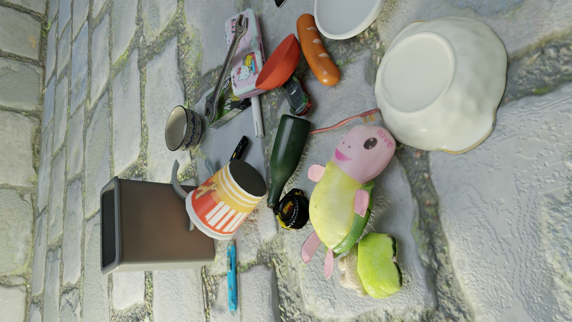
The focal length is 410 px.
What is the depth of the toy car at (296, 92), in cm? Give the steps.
Endpoints: (290, 76), (305, 115)
Actual span: about 7.7 cm
Span in pixels = sqrt((305 - 290)^2 + (115 - 76)^2) = 42 px
Distance = focal length * actual span / span in pixels = 410 * 7.7 / 42 = 75.2 cm
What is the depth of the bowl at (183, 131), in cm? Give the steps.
Endpoints: (181, 105), (181, 150)
Actual span: about 11.4 cm
Span in pixels = 150 - 105 = 45 px
Distance = focal length * actual span / span in pixels = 410 * 11.4 / 45 = 103.9 cm
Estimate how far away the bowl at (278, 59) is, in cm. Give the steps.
Endpoints: (293, 34), (257, 88)
Actual span: about 12.3 cm
Span in pixels = sqrt((293 - 257)^2 + (88 - 34)^2) = 65 px
Distance = focal length * actual span / span in pixels = 410 * 12.3 / 65 = 77.6 cm
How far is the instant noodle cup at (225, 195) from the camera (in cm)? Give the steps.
Endpoints: (249, 164), (198, 229)
Actual span: about 16.5 cm
Span in pixels = sqrt((249 - 198)^2 + (229 - 164)^2) = 83 px
Distance = focal length * actual span / span in pixels = 410 * 16.5 / 83 = 81.5 cm
